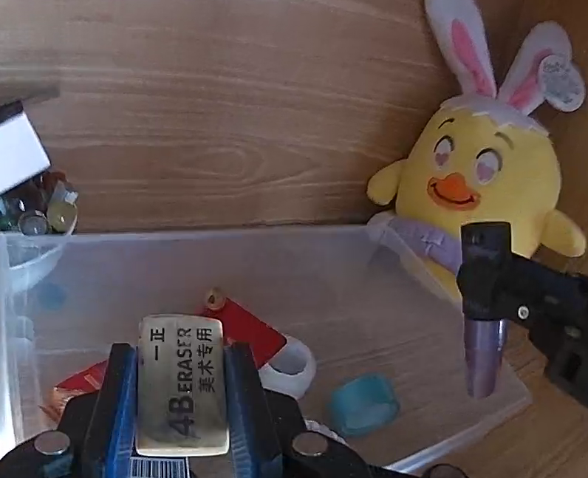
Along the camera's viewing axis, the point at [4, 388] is 0.129 meters out.
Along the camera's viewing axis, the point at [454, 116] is 0.370 meters out.
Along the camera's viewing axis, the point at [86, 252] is 0.216 meters out.
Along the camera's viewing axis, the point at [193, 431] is 0.101 meters out.
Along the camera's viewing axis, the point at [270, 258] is 0.283 meters out.
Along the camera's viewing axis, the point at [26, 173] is 0.213 meters out.
